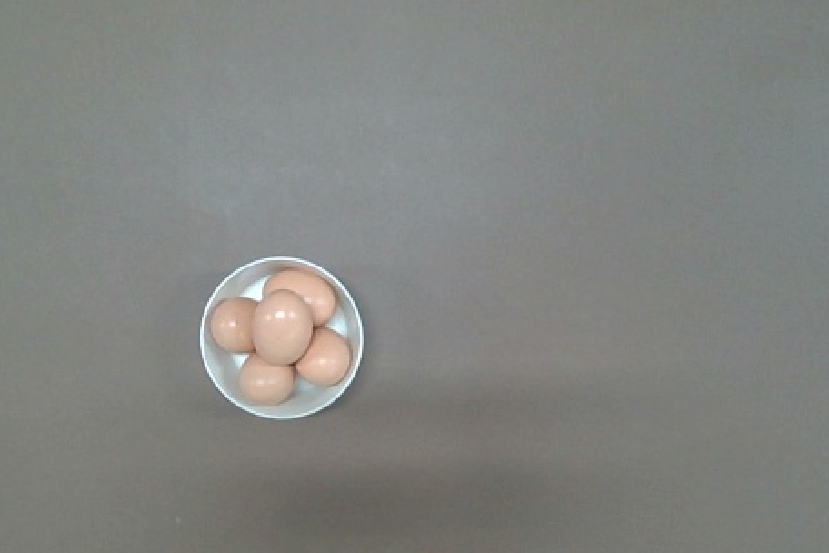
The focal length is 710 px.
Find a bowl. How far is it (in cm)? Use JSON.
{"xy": [220, 373], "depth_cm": 52.6}
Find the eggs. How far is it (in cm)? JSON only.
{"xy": [284, 339], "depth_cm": 50.5}
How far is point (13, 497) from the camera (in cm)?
58.0
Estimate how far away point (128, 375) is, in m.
0.567
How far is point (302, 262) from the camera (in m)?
0.511
